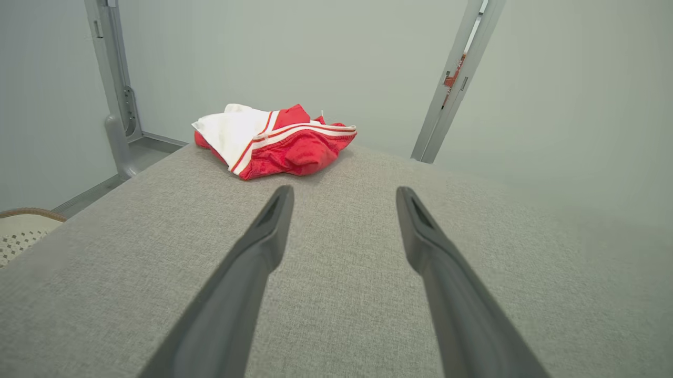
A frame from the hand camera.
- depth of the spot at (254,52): 73.2cm
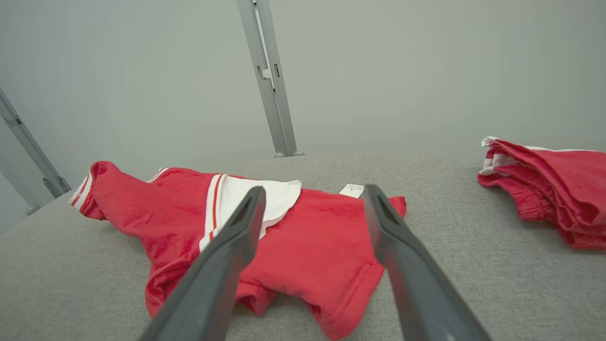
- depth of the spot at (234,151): 82.5cm
